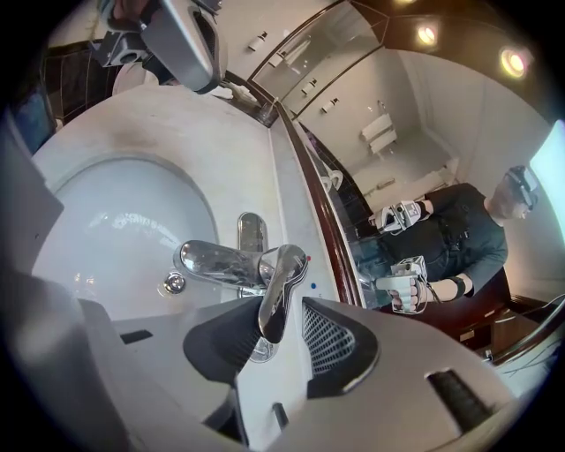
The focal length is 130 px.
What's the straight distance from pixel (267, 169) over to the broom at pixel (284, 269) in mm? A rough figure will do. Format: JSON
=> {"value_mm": null}
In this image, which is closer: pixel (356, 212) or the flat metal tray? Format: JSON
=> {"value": null}
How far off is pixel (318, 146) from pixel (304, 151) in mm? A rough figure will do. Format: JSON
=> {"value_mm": 1182}
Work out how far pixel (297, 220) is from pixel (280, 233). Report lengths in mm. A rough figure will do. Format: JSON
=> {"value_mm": 54}
